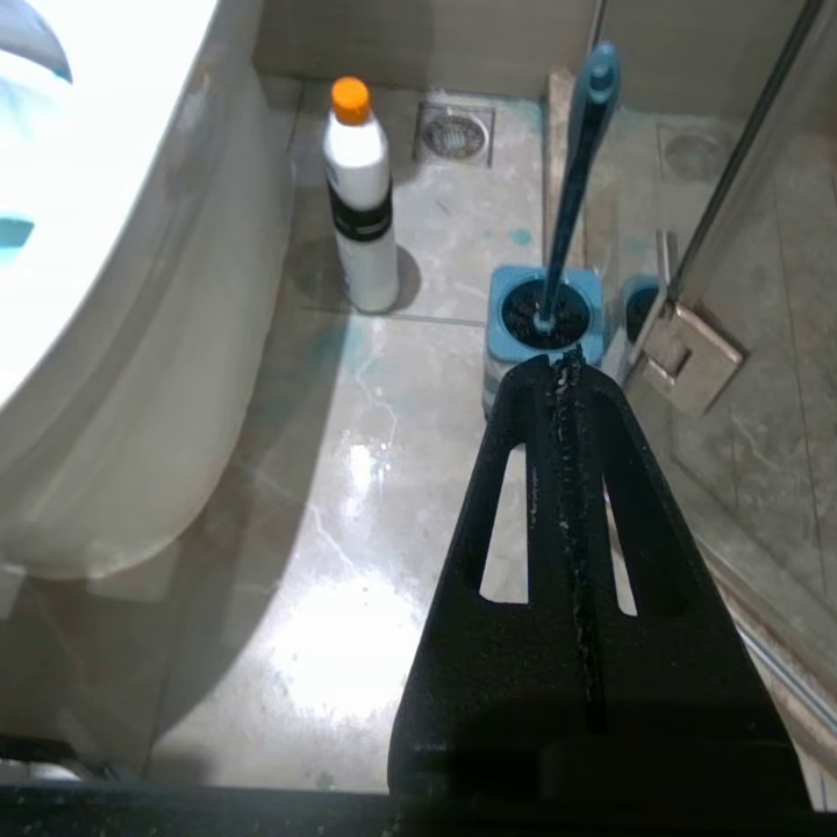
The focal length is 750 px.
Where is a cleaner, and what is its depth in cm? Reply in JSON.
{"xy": [358, 176], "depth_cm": 66.8}
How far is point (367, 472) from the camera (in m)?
0.771
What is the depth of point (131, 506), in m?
0.608
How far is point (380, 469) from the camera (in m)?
0.775
